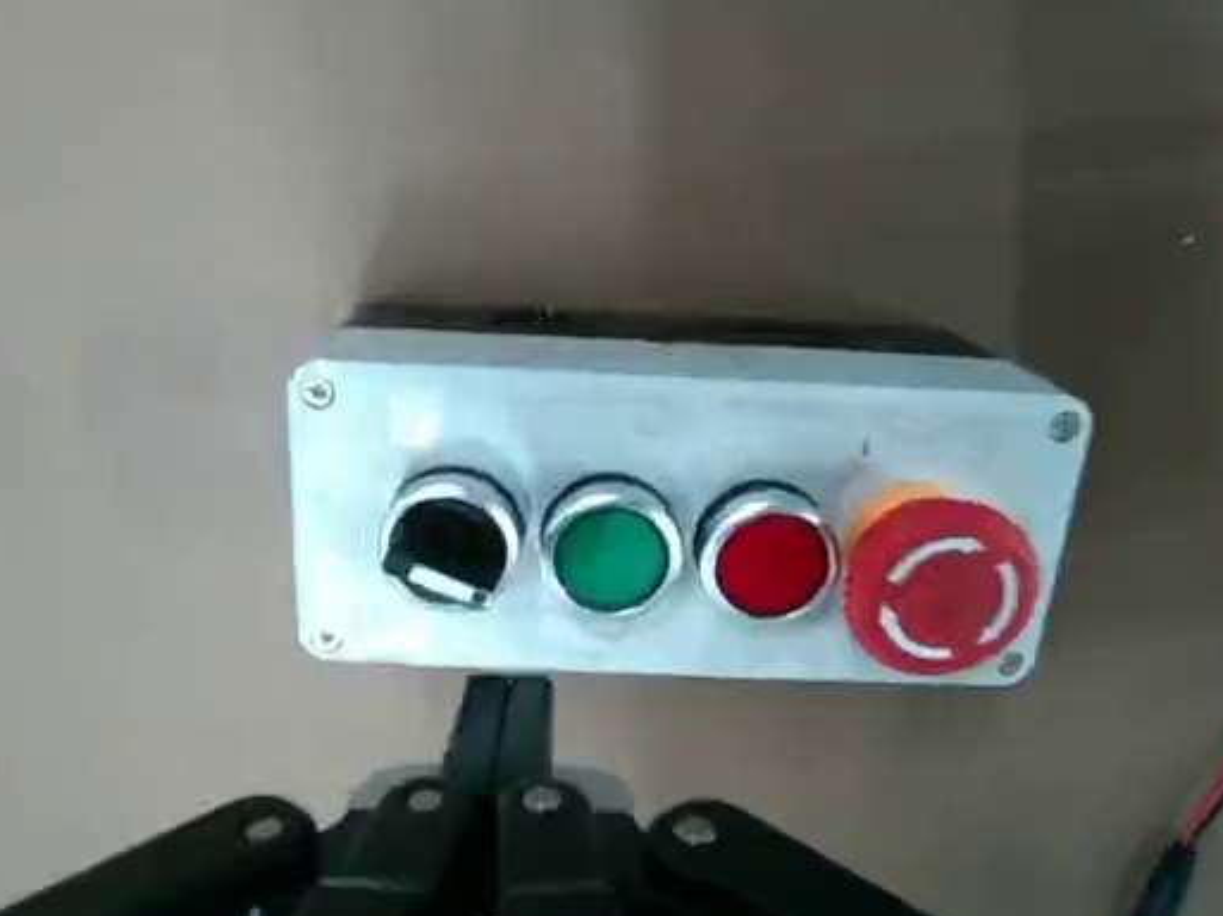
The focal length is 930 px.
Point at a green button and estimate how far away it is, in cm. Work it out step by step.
Location: (609, 554)
Edge pixels: (554, 560), (668, 560)
Size in pixels = 668 − 554 = 114 px
Physical size ≈ 2.4 cm
Distance = focal length × physical size / size in pixels = 930 × 2.4 / 114 = 19.6 cm
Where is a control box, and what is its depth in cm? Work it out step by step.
Location: (535, 494)
Edge pixels: (291, 486), (1070, 509)
Size in pixels = √((1070 − 291)² + (509 − 486)²) = 779 px
Physical size ≈ 16.8 cm
Distance = focal length × physical size / size in pixels = 930 × 16.8 / 779 = 20.1 cm
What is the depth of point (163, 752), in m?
0.293
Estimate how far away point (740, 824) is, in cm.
10.3
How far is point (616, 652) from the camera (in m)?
0.205
